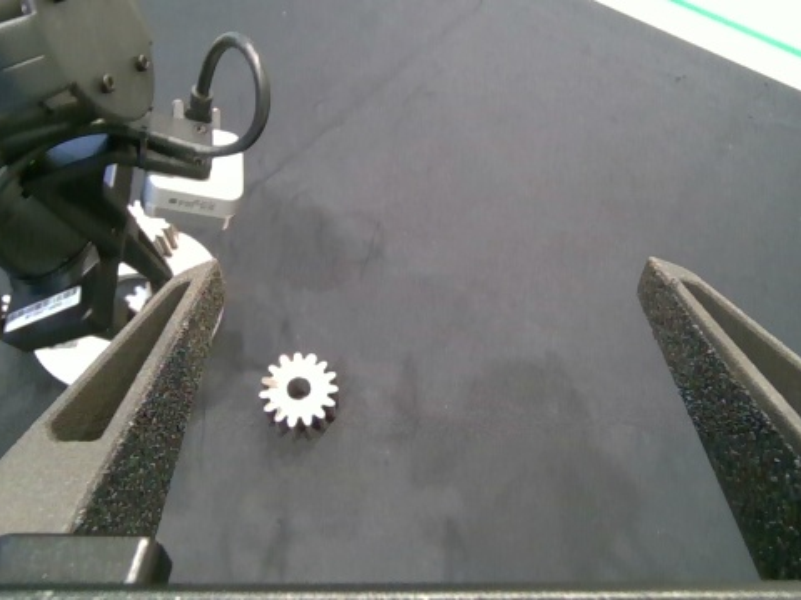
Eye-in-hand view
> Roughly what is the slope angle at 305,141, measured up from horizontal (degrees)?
0 degrees
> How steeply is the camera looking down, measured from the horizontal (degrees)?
61 degrees
